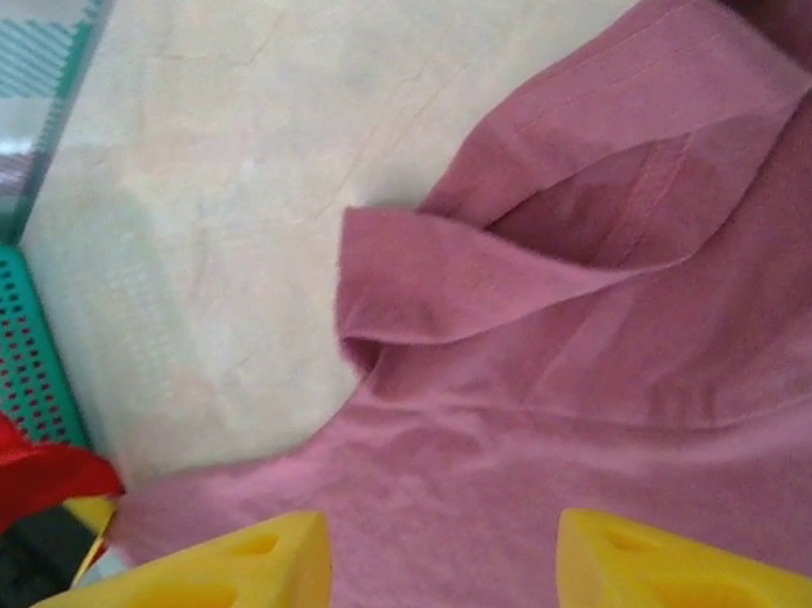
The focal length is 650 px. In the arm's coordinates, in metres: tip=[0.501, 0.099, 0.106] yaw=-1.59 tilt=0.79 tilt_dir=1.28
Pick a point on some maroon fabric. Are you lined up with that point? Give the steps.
Maroon fabric: at (671, 298)
Going straight down, the gripper lands at: (697, 373)
Gap right in the image ≈ -0.008 m
Gap up in the image ≈ 0.017 m
Image right, in the arm's axes = (cos(yaw), sin(yaw)) = (cos(-1.59), sin(-1.59)) = (-0.019, -1.000)
Image up, in the arm's axes = (-sin(yaw), cos(yaw)) = (1.000, -0.019)
Move = gap right × image right + gap up × image up = -0.008 × (-0.019, -1.000) + 0.017 × (1.000, -0.019) = (0.017, 0.008) m
Goal = tip + move = (0.501, 0.099) + (0.017, 0.008) = (0.518, 0.107) m
Distance to move = √(0.017² + 0.008²) = 0.019 m
Lined up (within 0.02 m)? 0.019 < 0.02, so yes
